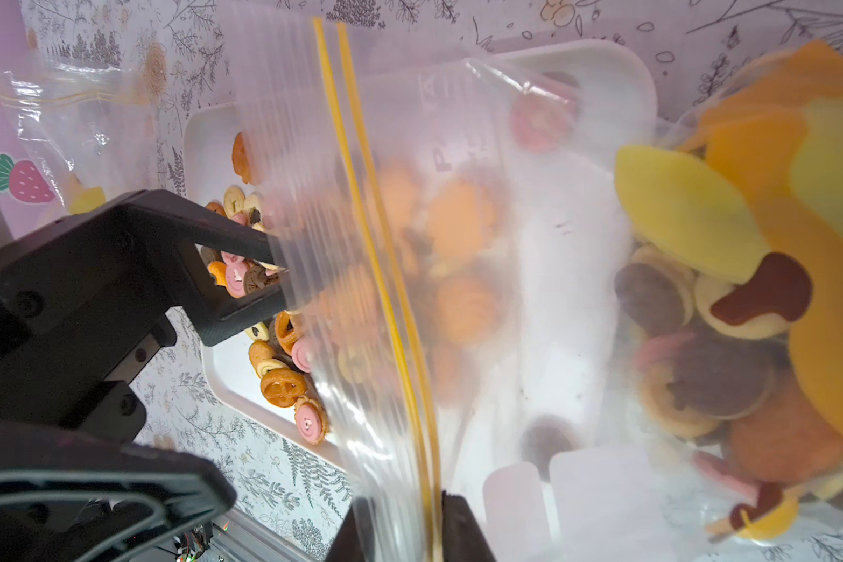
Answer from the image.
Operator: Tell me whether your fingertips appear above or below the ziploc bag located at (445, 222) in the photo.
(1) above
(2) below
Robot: 2
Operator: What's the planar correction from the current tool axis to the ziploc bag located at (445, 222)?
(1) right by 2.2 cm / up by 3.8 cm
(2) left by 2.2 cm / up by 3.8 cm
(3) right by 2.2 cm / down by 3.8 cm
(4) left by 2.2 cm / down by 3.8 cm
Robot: 1
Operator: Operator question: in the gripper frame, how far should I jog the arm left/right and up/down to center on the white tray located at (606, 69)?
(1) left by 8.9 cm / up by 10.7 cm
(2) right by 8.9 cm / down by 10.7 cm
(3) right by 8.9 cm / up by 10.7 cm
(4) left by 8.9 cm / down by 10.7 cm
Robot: 3
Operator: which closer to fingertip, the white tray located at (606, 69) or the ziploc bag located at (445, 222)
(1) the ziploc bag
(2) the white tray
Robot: 1
